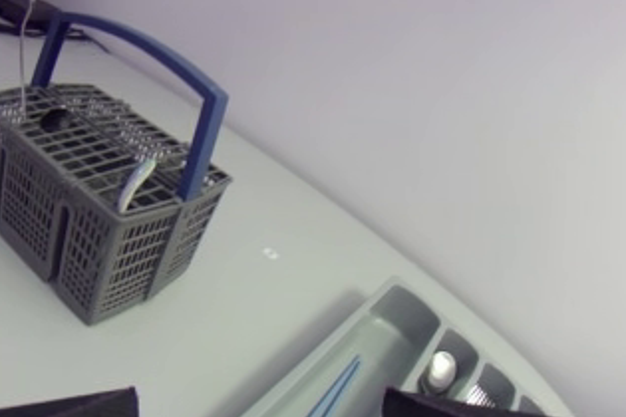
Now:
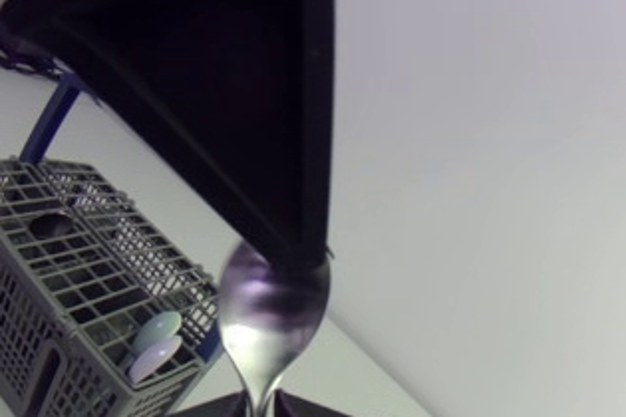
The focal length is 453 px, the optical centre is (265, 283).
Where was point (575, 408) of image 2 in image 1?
[587, 273]
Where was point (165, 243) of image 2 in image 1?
[156, 130]
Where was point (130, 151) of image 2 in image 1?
[139, 85]
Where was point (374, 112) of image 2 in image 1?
[351, 12]
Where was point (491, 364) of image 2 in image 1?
[497, 233]
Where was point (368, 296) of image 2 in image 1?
[372, 180]
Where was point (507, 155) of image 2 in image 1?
[480, 33]
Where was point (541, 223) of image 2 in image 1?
[523, 92]
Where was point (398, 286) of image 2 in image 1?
[398, 167]
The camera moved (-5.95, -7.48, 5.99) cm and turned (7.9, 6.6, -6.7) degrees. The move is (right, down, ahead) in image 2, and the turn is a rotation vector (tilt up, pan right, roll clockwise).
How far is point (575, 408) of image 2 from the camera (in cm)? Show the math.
Same point in image 1: (587, 273)
Lens distortion: too large to triangulate
Depth ≈ 58.9 cm
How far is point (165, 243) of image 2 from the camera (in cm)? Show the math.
Same point in image 1: (156, 130)
Lens distortion: too large to triangulate
Depth ≈ 36.4 cm
